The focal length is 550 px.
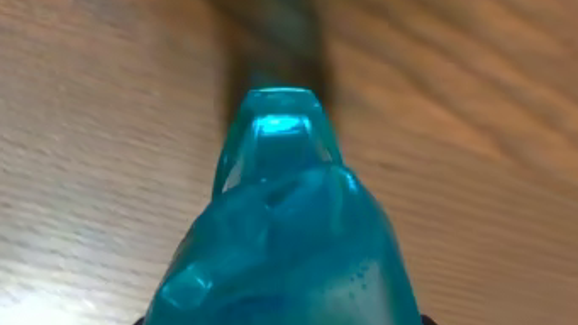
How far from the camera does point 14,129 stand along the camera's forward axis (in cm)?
17.5

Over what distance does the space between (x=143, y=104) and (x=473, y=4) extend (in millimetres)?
130

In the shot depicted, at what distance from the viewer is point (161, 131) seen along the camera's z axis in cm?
18.9

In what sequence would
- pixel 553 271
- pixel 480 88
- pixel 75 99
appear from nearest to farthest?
pixel 75 99
pixel 480 88
pixel 553 271

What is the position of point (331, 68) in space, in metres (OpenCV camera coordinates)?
(0.015, -0.034, 0.201)

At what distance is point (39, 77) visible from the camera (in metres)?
0.173

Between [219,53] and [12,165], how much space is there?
0.255 ft

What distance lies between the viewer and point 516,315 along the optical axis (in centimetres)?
25.5

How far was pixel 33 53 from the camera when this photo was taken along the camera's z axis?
0.171 meters

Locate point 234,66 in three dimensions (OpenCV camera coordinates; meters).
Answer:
(-0.019, -0.033, 0.191)

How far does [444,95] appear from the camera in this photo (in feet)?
0.713

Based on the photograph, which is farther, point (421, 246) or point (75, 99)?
point (421, 246)

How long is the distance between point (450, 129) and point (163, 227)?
0.118 m

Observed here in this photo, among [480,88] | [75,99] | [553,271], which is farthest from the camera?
[553,271]

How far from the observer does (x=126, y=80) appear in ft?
0.595

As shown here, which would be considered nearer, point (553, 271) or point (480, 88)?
point (480, 88)

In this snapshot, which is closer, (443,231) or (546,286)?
(443,231)

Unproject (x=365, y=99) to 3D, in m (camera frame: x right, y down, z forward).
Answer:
(0.028, -0.024, 0.208)

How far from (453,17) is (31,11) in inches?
5.88

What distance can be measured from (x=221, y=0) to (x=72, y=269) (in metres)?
0.107

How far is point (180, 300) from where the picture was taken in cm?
7.3

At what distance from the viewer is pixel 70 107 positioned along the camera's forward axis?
178 mm

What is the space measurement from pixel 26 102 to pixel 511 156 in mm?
188
